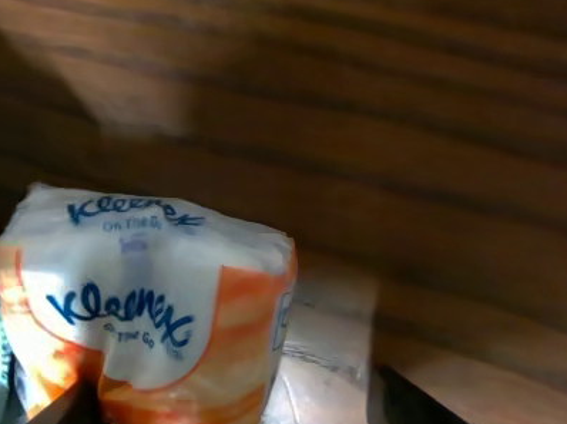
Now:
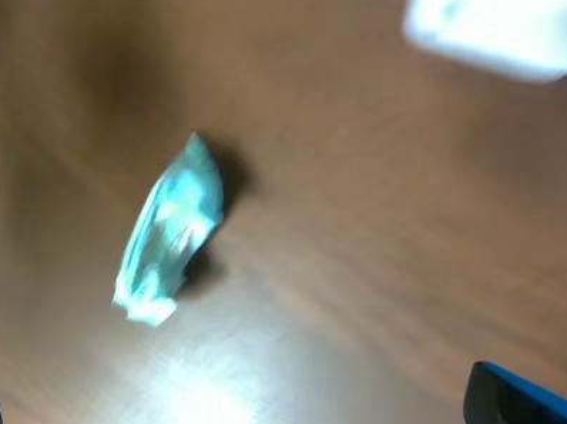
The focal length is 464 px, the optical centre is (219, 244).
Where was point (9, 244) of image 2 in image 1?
out of view
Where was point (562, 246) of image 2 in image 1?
out of view
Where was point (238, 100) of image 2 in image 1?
out of view
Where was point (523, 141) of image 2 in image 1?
out of view
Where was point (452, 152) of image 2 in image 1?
out of view
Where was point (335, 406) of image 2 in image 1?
out of view
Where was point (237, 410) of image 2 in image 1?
out of view
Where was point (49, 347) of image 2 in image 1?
out of view
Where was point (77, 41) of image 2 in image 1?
out of view
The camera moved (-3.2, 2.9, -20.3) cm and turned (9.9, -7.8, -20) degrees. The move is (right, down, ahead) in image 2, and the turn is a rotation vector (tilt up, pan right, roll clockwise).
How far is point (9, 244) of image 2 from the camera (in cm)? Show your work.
Match in image 1: out of view, so can't triangulate
Depth by eye ≈ 37.9 cm
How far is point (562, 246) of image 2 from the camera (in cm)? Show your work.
Match in image 1: out of view, so can't triangulate
Depth by eye ≈ 24.6 cm
